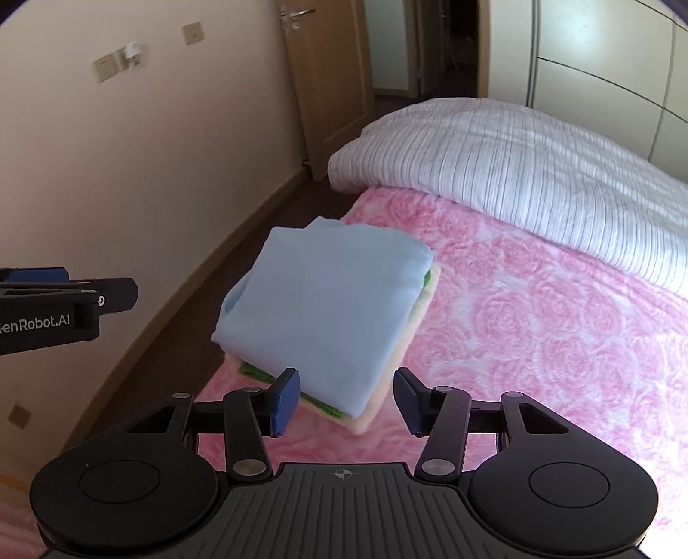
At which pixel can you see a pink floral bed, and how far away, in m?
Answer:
(537, 301), 0.501 m
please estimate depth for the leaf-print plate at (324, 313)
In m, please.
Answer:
I can't tell, because I don't see any leaf-print plate.
